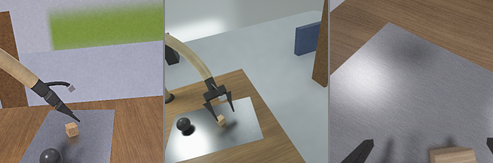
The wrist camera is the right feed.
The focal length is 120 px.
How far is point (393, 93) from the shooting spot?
16.8 cm

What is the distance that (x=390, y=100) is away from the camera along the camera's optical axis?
16.4cm

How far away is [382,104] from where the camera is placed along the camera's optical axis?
6.39 inches

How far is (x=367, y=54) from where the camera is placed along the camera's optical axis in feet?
0.643

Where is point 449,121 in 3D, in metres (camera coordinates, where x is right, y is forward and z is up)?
(0.050, 0.149, -0.053)

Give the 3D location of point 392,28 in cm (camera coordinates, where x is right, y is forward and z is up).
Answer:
(-3.2, 22.0, 9.7)

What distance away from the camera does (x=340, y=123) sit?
15.5 cm

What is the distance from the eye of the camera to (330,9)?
1413 millimetres

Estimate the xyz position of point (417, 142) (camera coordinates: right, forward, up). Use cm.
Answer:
(0.8, 14.2, -7.2)

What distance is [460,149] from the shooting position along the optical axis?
0.113 meters

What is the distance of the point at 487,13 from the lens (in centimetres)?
24.1

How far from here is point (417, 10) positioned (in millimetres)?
243
